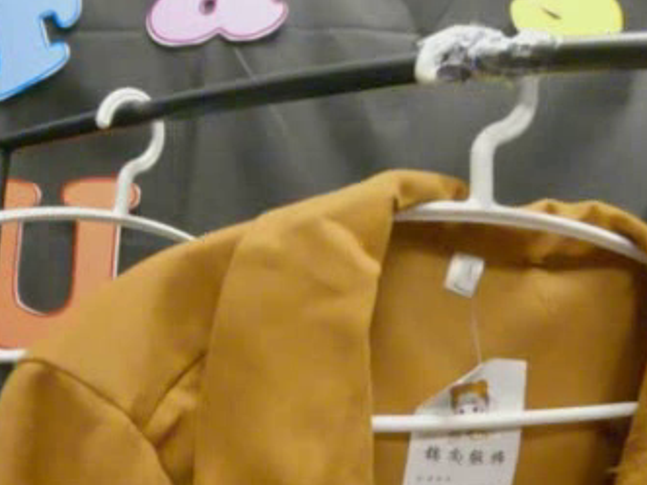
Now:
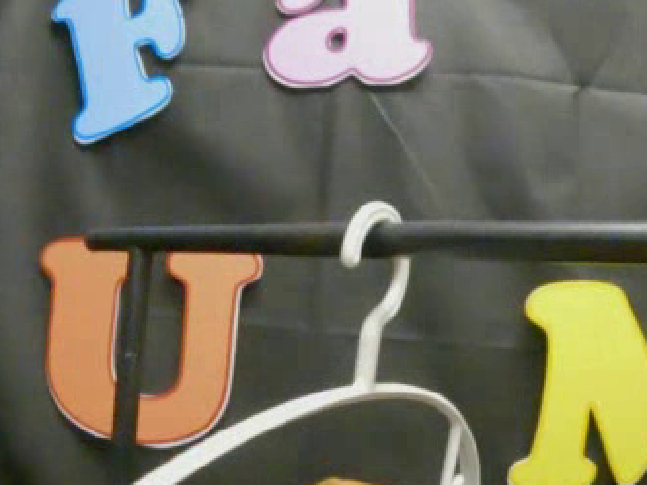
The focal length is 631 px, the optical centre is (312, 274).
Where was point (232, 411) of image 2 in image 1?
hidden
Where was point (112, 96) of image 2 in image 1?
[18, 60]
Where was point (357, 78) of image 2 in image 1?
[223, 36]
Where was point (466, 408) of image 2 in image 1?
hidden
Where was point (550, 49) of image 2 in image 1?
[396, 5]
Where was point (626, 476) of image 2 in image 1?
hidden
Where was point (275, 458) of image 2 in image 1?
hidden
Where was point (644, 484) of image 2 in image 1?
hidden
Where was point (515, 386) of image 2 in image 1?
hidden
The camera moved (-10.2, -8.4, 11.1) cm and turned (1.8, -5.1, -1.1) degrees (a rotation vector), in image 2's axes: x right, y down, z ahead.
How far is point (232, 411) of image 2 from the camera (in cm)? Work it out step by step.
Match in image 1: hidden, so can't triangulate
Depth ≈ 69.5 cm
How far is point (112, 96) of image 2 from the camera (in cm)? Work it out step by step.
Match in image 1: (18, 60)
Lens distortion: too large to triangulate
Depth ≈ 79.2 cm
